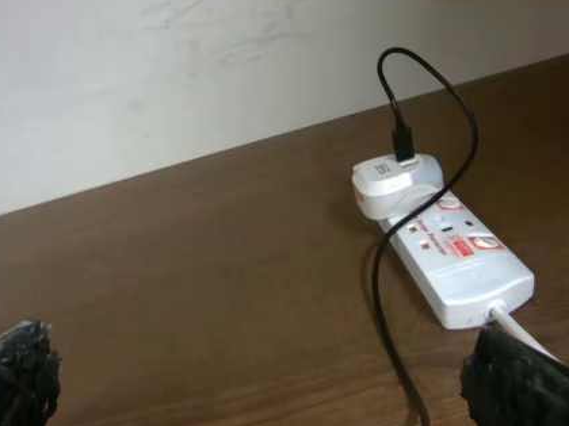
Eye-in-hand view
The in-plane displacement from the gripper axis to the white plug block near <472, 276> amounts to 5.3 inches to the right and 4.1 inches down.
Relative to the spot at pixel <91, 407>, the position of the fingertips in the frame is higher.
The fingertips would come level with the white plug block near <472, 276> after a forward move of 6.6 inches.
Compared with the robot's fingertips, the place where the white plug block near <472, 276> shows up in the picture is higher.
